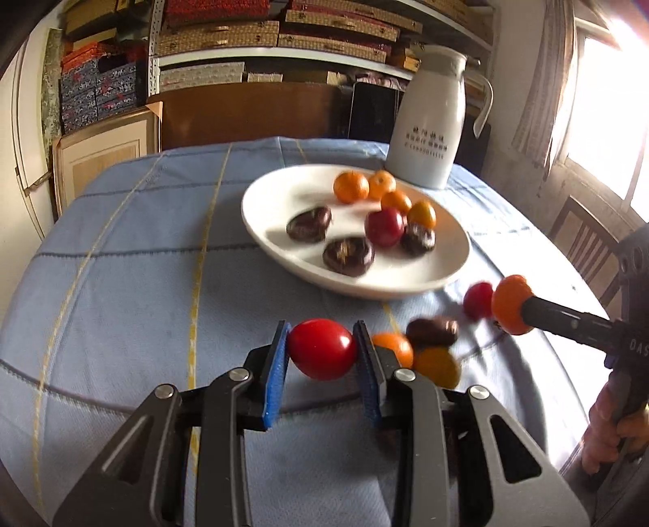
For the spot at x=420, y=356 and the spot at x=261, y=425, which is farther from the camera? The spot at x=420, y=356.
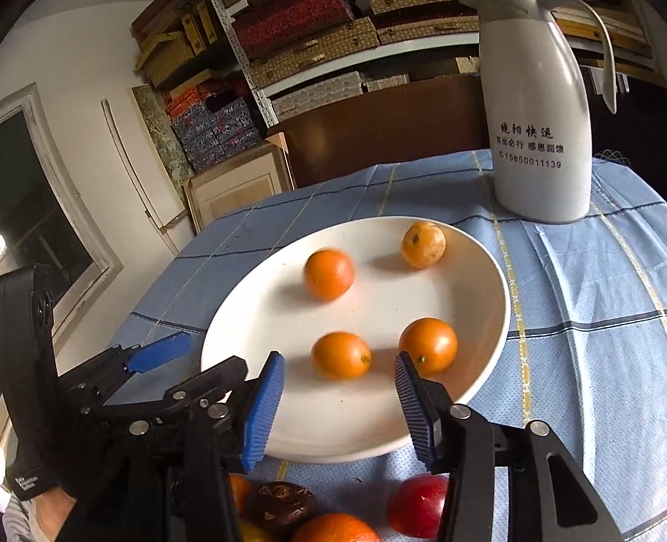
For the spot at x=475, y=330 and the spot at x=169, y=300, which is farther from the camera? The spot at x=169, y=300.
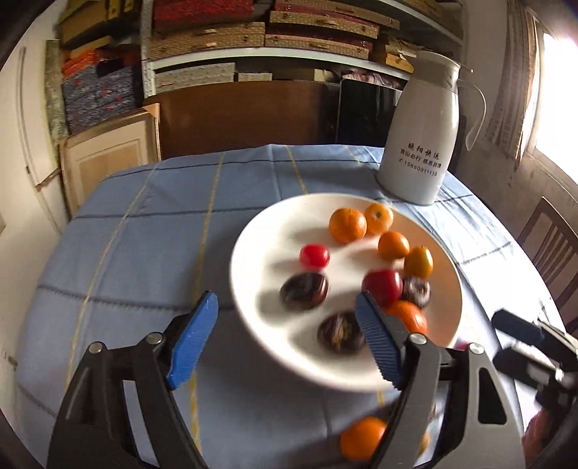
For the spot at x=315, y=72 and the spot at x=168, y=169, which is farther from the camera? The spot at x=315, y=72.
